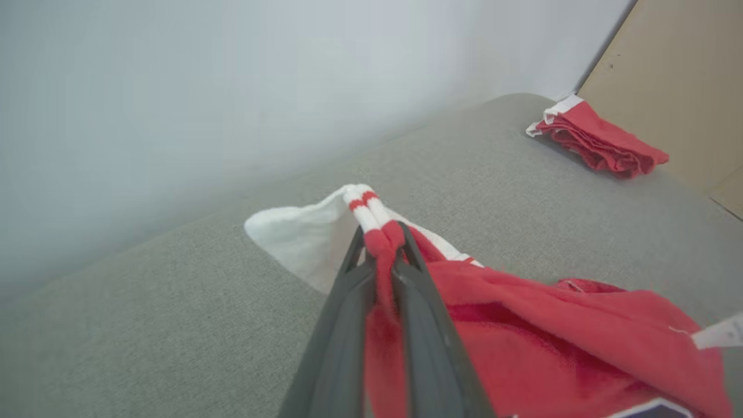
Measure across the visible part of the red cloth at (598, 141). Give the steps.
Actual size ≈ 13.4 cm
Endpoints: (557, 114), (647, 173)
Size in pixels = √((647 − 557)² + (173 − 114)²) = 108 px
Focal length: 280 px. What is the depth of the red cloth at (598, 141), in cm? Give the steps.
Distance from the camera = focal length × actual size / size in pixels = 280 × 13.4 / 108 = 34.7 cm
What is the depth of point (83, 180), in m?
0.308
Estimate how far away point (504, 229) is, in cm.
29.3
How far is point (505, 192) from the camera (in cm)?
33.0
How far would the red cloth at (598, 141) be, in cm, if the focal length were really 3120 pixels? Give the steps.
Distance from the camera = focal length × actual size / size in pixels = 3120 × 13.4 / 108 = 387.1 cm
